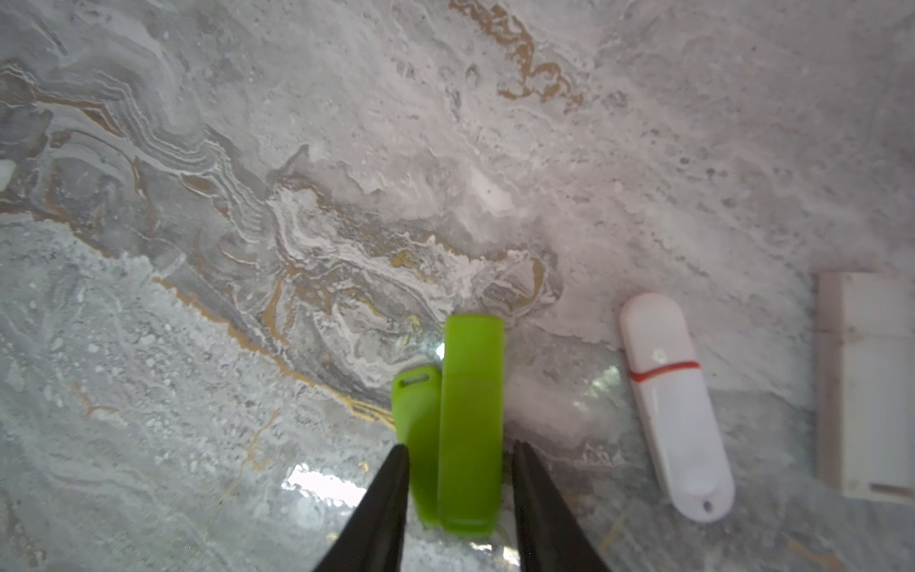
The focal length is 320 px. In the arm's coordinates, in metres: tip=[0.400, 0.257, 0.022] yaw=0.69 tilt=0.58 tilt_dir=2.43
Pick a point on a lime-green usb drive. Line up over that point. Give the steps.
Lime-green usb drive: at (471, 425)
Spot straight below the gripper: (460, 463)
Error right in the image ≈ 0.005 m
Error up in the image ≈ 0.012 m
Image right, in the arm's axes = (cos(yaw), sin(yaw)) = (cos(0.69), sin(0.69)) = (0.771, 0.637)
Image up, in the arm's axes = (-sin(yaw), cos(yaw)) = (-0.637, 0.771)
Move = error right · image right + error up · image up = 0.005 · (0.771, 0.637) + 0.012 · (-0.637, 0.771) = (-0.004, 0.012) m
Target = tip + move = (0.400, 0.257) + (-0.004, 0.012) = (0.396, 0.269) m
Distance to move = √((-0.004)² + 0.012²) = 0.013 m
Lined up to begin with (within 0.02 m)? 0.013 < 0.02, so yes
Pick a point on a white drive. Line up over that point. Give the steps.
White drive: at (675, 401)
Spot straight below the gripper: (460, 463)
Error right in the image ≈ 0.060 m
Error up in the image ≈ 0.019 m
Image right, in the arm's axes = (cos(yaw), sin(yaw)) = (cos(0.69), sin(0.69)) = (0.771, 0.637)
Image up, in the arm's axes = (-sin(yaw), cos(yaw)) = (-0.637, 0.771)
Move = error right · image right + error up · image up = 0.060 · (0.771, 0.637) + 0.019 · (-0.637, 0.771) = (0.034, 0.053) m
Target = tip + move = (0.400, 0.257) + (0.034, 0.053) = (0.434, 0.310) m
Distance to move = √(0.034² + 0.053²) = 0.063 m
Lined up to begin with (within 0.02 m)? 0.063 ≥ 0.02, so no
